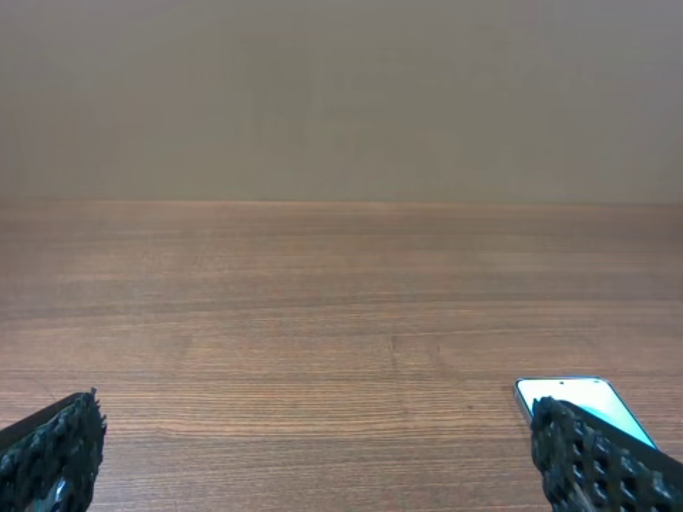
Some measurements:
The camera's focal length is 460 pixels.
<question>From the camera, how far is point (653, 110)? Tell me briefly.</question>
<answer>Seen from the camera, point (653, 110) lies at a depth of 600 mm.</answer>
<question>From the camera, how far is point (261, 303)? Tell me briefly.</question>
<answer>Seen from the camera, point (261, 303) lies at a depth of 427 mm.</answer>
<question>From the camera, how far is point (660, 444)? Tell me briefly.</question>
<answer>Seen from the camera, point (660, 444) lies at a depth of 307 mm.</answer>
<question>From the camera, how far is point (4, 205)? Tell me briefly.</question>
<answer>Seen from the camera, point (4, 205) lies at a depth of 596 mm.</answer>
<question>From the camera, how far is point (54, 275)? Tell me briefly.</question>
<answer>Seen from the camera, point (54, 275) lies at a depth of 456 mm.</answer>
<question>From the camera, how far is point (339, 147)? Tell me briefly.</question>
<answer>Seen from the camera, point (339, 147) lies at a depth of 601 mm.</answer>
